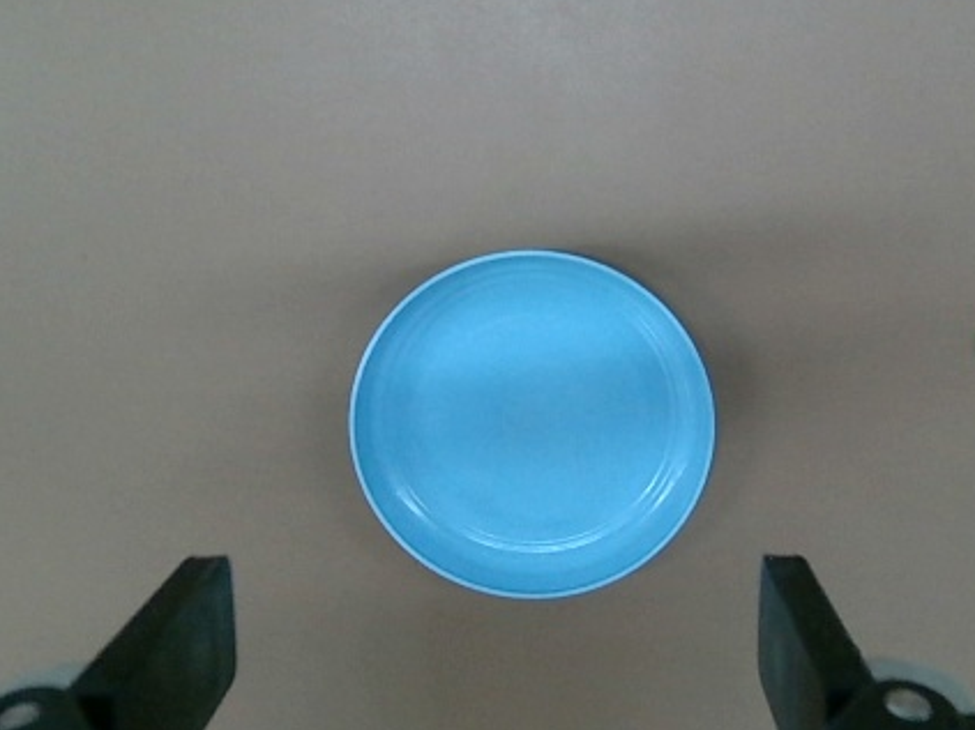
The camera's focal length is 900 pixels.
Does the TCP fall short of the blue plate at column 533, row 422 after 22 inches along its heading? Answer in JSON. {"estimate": false}
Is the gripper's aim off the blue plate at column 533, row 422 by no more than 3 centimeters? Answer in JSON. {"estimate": false}
